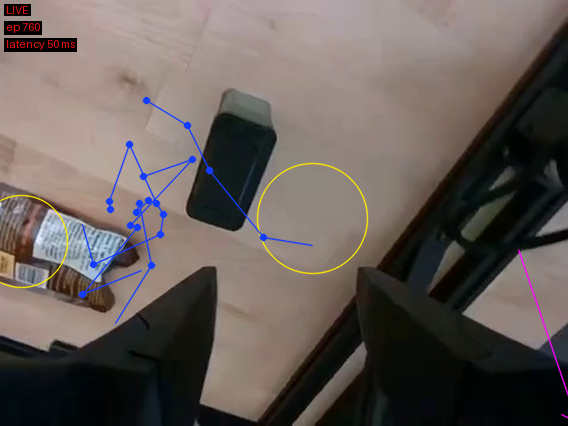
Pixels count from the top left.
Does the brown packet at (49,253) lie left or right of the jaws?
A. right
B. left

B. left

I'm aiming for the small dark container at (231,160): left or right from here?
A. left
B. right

A. left

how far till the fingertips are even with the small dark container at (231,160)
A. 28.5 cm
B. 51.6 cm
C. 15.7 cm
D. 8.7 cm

D. 8.7 cm

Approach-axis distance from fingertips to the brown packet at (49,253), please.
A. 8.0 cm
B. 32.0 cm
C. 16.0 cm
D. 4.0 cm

C. 16.0 cm

